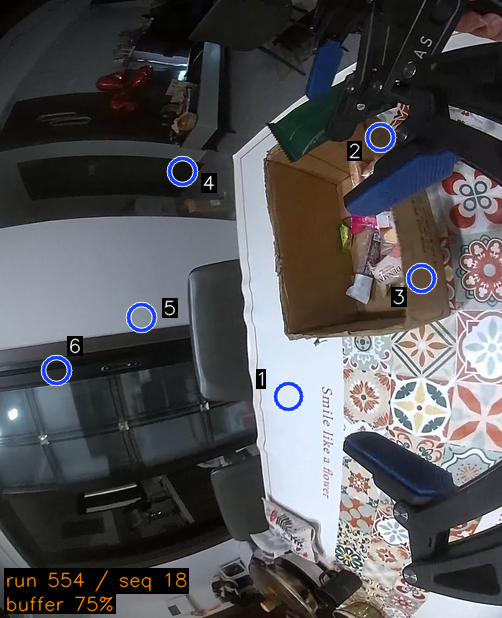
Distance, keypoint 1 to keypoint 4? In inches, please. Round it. 116 inches
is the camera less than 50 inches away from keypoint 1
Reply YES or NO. YES
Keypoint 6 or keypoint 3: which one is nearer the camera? keypoint 3
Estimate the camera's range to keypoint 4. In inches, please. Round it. 106 inches
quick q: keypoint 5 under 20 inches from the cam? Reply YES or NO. NO
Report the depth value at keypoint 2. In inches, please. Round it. 7 inches
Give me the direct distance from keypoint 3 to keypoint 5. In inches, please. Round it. 49 inches
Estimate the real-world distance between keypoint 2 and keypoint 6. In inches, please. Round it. 58 inches
